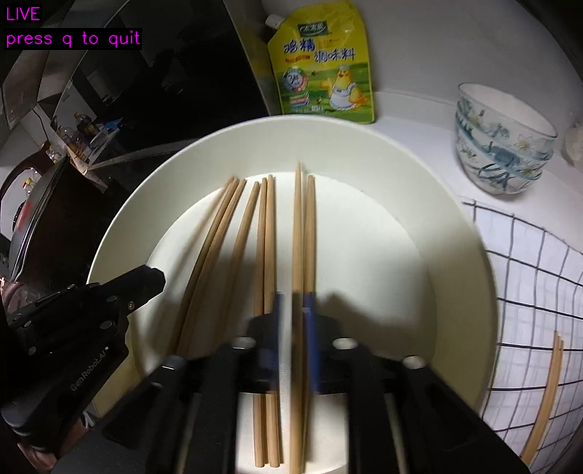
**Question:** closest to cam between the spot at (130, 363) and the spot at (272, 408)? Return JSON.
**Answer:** {"value": "spot at (272, 408)"}

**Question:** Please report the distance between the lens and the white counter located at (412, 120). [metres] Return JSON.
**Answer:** {"value_m": 0.243}

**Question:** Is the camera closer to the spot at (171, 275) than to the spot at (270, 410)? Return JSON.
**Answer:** {"value": false}

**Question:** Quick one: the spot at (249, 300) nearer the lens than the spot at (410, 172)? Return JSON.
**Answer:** {"value": false}

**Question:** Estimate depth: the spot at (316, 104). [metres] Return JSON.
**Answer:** {"value_m": 0.249}

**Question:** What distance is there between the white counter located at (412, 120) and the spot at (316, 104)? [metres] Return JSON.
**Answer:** {"value_m": 0.137}

